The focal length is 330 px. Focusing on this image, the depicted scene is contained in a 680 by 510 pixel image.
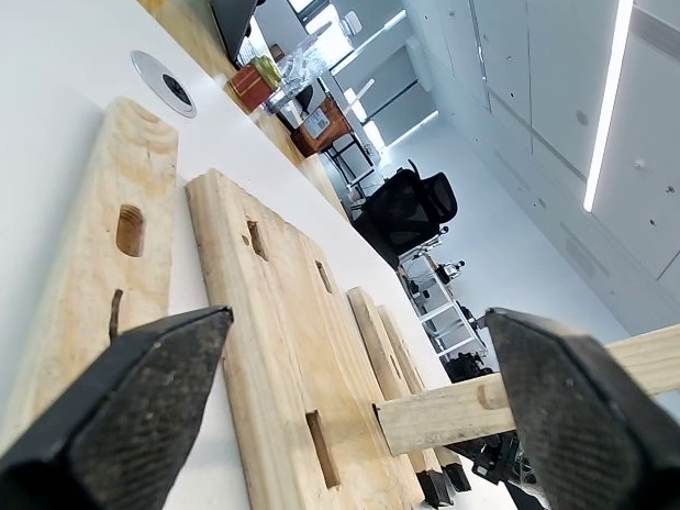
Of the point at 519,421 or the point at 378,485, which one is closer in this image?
the point at 519,421

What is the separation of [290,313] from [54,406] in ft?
0.526

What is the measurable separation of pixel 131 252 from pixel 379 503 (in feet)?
0.600

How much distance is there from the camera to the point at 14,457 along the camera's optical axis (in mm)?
41

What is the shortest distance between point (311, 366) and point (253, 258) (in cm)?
7.5

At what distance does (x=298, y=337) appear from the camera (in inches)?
7.86

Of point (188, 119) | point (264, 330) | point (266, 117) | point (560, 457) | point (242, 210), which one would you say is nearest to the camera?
point (560, 457)

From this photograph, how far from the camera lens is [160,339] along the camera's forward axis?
0.064 m

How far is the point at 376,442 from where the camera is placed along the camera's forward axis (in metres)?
0.214

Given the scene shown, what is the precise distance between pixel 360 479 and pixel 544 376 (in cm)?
15.0

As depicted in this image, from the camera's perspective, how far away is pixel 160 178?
18.4 centimetres

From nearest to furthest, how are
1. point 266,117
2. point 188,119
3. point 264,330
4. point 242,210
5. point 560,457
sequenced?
point 560,457
point 264,330
point 242,210
point 188,119
point 266,117

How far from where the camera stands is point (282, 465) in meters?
0.138

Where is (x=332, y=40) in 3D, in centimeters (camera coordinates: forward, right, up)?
(65.9, -1.4, 39.7)

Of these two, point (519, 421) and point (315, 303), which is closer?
point (519, 421)

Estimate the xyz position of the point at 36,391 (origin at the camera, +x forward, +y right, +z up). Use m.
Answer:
(0.089, -0.082, -0.037)

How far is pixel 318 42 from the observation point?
664 mm

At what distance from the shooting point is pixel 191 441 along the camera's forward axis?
75 millimetres

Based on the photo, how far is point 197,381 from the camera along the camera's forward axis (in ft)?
0.255

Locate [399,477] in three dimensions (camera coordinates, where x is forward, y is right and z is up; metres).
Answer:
(0.216, 0.041, -0.153)

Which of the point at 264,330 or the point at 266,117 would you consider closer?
the point at 264,330

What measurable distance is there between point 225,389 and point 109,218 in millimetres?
93

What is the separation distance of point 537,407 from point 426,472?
0.247m
